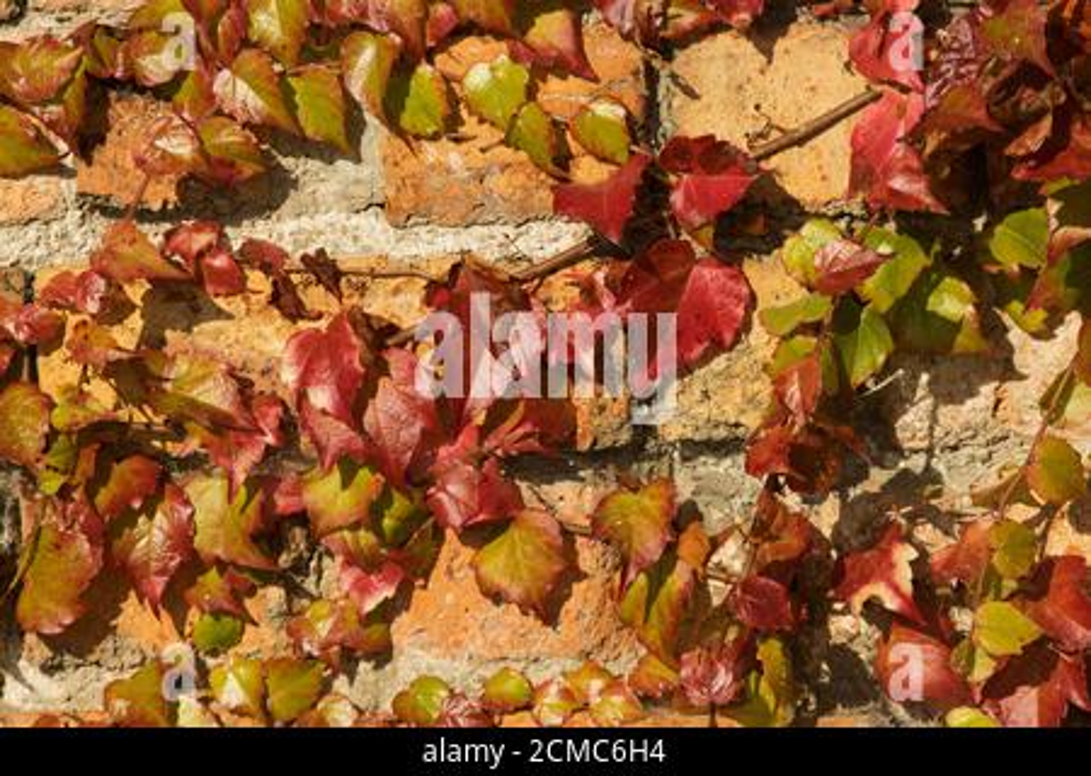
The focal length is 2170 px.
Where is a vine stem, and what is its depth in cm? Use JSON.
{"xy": [815, 127], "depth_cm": 88.2}
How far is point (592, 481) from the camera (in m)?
0.90
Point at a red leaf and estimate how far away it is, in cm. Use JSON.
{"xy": [398, 418], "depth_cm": 88.5}
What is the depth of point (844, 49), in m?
0.88
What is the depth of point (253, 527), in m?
0.91
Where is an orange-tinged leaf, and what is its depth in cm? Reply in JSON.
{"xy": [59, 571], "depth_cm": 91.7}
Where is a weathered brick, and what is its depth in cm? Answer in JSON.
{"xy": [486, 153], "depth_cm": 89.0}
